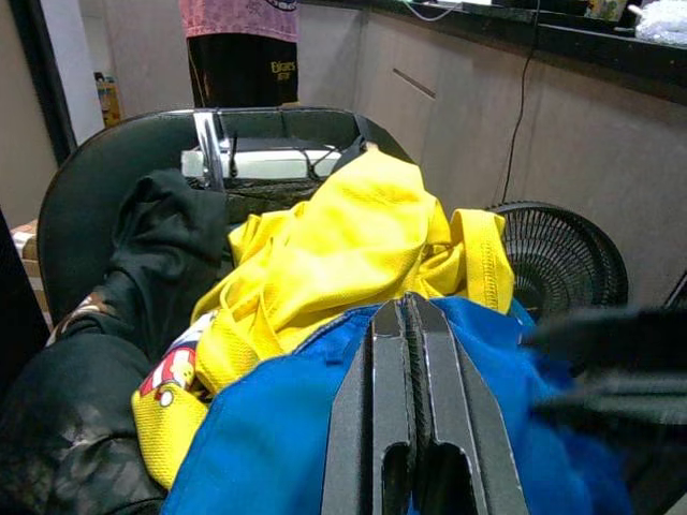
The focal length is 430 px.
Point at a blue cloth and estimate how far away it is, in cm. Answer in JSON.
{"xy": [253, 461], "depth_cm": 14.5}
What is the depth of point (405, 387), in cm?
7.6
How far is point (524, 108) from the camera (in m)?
0.85
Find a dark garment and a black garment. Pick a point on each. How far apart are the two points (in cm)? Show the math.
Dark garment: pixel (70, 453), depth ~ 18.3 cm
Black garment: pixel (220, 81), depth ~ 103.3 cm
Offset across the image ~ 54.0 cm
Depth offset = 103.3 - 18.3 = 85.0 cm
Straight-line distance = sqrt(offset across the image**2 + depth offset**2) = sqrt(54.0**2 + 85.0**2) = 100.7 cm
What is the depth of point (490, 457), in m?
0.07
